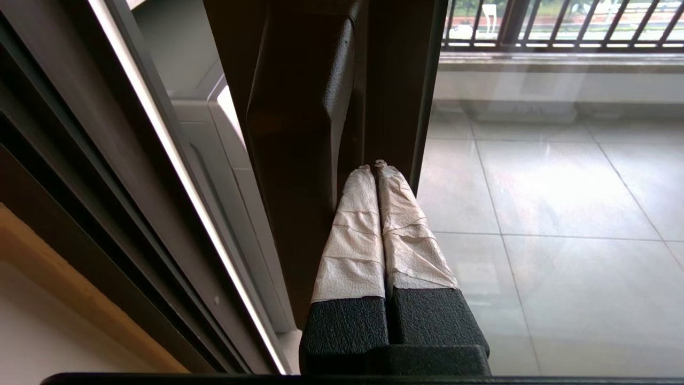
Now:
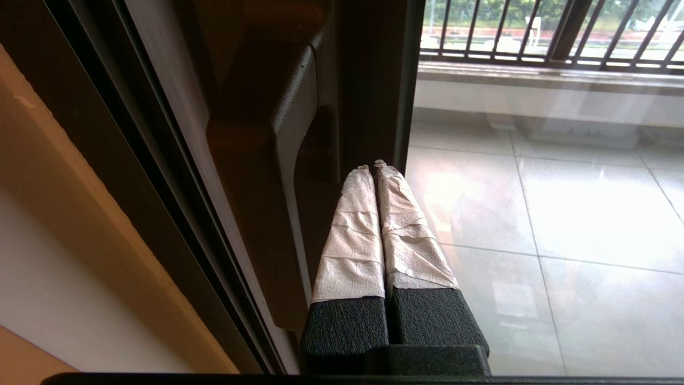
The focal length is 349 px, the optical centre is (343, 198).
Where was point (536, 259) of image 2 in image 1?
[499, 238]
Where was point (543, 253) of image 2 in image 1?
[505, 231]
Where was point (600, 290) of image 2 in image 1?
[559, 261]
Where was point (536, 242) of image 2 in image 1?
[499, 221]
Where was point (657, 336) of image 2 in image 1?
[610, 299]
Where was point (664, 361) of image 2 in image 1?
[617, 322]
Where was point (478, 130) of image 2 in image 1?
[438, 116]
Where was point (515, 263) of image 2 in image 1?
[480, 243]
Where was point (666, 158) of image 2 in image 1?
[611, 133]
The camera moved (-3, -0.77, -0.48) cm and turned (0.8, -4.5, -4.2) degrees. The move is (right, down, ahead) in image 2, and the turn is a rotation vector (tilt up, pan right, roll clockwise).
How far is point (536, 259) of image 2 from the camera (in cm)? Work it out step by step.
Same point in image 1: (499, 238)
Lens distortion: small
With the camera's turn undone = (499, 238) rotated by (-0.8, 4.5, 4.2) degrees = (530, 257)
Disparity in x = 530 − 536 = -6 px, too small to triangulate
Estimated depth ≈ 134.9 cm
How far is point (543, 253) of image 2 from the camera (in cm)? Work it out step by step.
Same point in image 1: (505, 231)
Lens distortion: small
With the camera's turn undone = (505, 231) rotated by (-0.8, 4.5, 4.2) degrees = (537, 251)
Disparity in x = 537 − 543 = -6 px, too small to triangulate
Estimated depth ≈ 136.4 cm
